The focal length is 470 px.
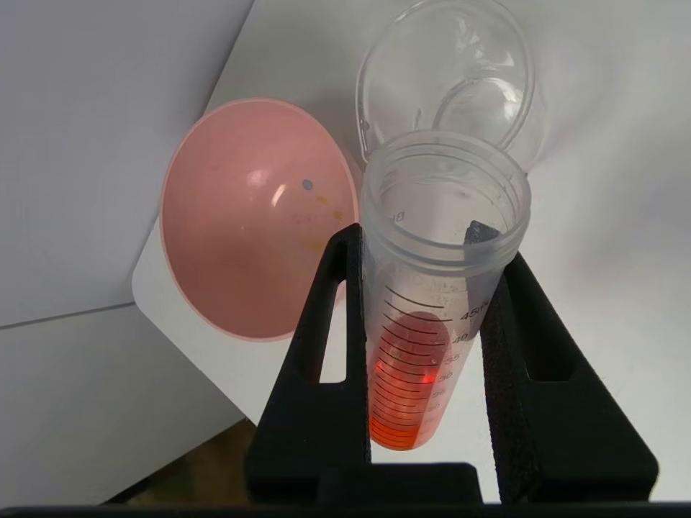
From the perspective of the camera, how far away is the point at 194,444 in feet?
2.84

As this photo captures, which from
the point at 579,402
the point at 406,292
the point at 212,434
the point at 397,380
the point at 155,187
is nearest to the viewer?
the point at 579,402

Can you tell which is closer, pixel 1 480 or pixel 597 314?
pixel 597 314

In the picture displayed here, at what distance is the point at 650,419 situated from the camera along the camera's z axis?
0.26 m

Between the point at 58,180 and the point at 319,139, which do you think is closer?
the point at 319,139

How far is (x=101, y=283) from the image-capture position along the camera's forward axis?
429mm

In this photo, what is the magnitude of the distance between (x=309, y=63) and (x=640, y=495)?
0.35 m

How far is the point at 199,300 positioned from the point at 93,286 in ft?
0.53

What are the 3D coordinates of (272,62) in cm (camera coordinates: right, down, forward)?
(-5.6, -15.3, 36.6)

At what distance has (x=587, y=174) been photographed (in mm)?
271

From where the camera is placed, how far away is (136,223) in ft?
1.37

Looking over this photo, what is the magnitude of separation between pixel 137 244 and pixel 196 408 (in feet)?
1.38

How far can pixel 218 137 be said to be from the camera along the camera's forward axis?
31.8cm

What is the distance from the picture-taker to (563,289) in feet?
0.93

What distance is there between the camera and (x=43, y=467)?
533mm

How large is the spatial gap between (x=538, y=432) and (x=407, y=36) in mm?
197

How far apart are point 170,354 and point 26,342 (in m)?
0.21

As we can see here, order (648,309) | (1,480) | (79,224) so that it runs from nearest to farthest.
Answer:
(648,309) < (79,224) < (1,480)

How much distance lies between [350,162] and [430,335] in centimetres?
17.2

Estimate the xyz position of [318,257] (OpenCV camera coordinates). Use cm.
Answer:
(-1.9, -0.1, 35.0)

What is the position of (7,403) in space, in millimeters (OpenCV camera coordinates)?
(-297, 127, 430)

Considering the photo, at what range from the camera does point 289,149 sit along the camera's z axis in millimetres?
335

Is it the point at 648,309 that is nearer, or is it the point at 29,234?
the point at 648,309
